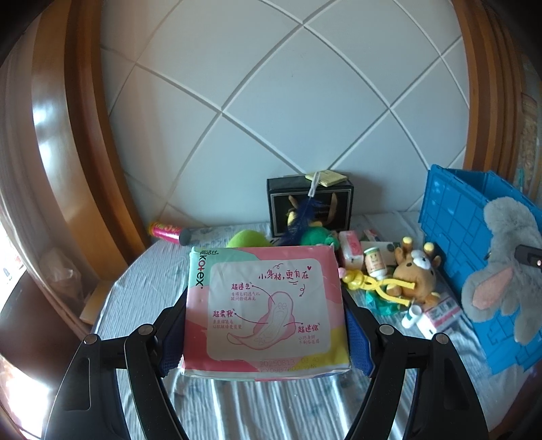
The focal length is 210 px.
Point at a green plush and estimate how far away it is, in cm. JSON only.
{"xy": [315, 236], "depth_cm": 56.8}
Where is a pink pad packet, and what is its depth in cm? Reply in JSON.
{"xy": [266, 313], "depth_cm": 8.8}
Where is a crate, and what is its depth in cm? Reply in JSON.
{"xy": [444, 206], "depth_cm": 40.0}
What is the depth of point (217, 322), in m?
0.086
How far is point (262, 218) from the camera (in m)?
0.842
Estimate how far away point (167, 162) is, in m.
0.700
